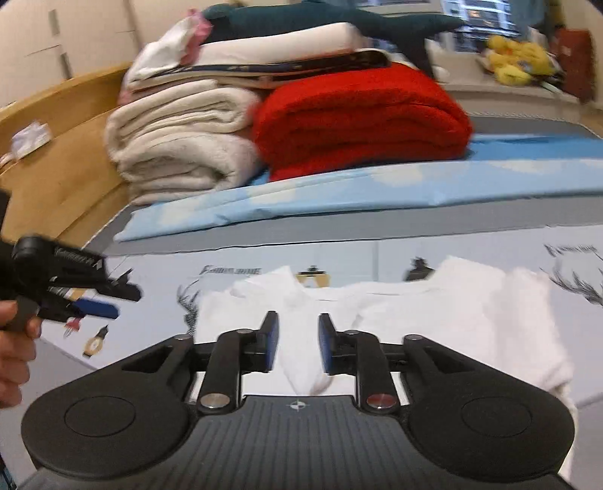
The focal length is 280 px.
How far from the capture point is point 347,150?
672 millimetres

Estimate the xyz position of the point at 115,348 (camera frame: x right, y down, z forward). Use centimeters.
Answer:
(-31.2, 16.5, 39.1)

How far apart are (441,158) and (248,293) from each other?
0.573m

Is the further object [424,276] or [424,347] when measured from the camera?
[424,276]

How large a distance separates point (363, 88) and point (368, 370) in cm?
63.0

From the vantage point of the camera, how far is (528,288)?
27.4 cm

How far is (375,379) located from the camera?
0.066m

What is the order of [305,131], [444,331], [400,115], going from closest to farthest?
[444,331] < [400,115] < [305,131]

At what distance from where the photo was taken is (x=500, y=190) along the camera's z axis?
0.455 metres

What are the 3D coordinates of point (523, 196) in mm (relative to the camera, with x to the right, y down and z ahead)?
(458, -113, 431)

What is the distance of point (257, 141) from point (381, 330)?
570 mm

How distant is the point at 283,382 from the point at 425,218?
1.208ft

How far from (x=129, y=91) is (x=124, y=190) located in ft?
1.309

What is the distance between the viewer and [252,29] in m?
0.674

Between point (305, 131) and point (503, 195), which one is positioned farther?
point (305, 131)

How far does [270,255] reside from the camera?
1.632 ft

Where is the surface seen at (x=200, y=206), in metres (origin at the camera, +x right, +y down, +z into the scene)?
(-0.265, -0.123, 0.729)

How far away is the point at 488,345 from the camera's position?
0.830 feet

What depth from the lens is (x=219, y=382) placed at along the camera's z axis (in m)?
0.065

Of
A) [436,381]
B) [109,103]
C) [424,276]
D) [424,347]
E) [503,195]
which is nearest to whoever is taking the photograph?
[436,381]

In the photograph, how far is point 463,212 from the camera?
0.457m

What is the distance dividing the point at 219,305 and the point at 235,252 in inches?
6.16
